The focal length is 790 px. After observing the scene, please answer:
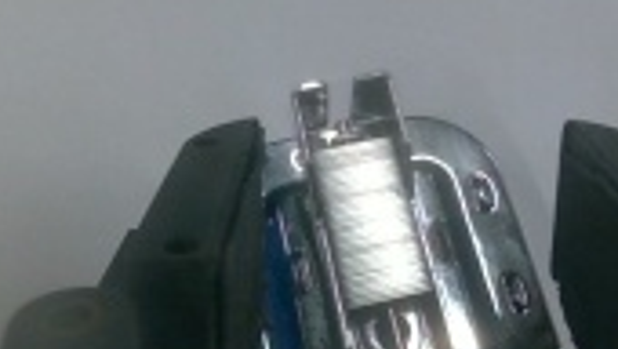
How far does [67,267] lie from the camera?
0.481ft

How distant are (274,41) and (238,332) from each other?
0.309 ft

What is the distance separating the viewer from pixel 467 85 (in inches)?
6.24

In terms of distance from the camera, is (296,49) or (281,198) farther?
(296,49)

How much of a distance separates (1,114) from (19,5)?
27 millimetres

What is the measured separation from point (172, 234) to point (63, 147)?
87 mm

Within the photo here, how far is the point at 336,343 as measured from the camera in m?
0.111

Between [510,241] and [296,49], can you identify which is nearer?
[510,241]

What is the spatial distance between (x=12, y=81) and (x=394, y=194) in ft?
0.299

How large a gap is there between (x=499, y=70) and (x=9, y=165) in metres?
0.099

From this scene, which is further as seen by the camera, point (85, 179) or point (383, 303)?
point (85, 179)

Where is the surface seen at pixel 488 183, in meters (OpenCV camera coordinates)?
(0.030, 0.001, 0.132)

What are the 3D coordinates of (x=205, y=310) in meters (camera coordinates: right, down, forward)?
(-0.009, 0.012, 0.074)

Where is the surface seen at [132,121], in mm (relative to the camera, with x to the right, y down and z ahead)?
(-35, -11, 158)

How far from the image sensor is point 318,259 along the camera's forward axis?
11.6 cm

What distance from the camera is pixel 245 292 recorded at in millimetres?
85

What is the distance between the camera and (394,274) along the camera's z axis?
0.358ft

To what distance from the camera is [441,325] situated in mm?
109

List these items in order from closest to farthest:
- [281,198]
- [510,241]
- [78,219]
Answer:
[281,198]
[510,241]
[78,219]

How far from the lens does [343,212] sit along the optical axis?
0.112 metres

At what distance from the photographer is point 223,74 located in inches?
6.36

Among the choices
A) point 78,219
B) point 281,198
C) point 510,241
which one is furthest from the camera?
point 78,219

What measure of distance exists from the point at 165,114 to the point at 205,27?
2.2cm
